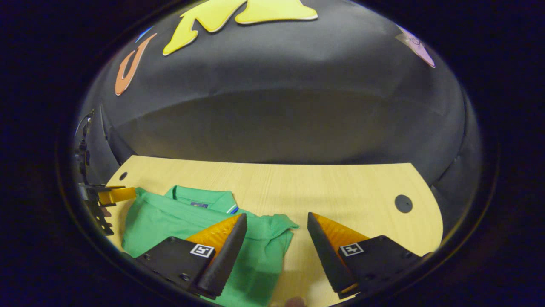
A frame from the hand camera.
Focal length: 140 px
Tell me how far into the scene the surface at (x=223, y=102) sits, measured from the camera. 23.2 centimeters
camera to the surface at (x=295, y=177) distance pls 26.8 centimeters
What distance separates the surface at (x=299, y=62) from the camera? 17.2 centimeters
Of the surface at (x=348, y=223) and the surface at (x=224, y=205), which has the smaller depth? the surface at (x=348, y=223)
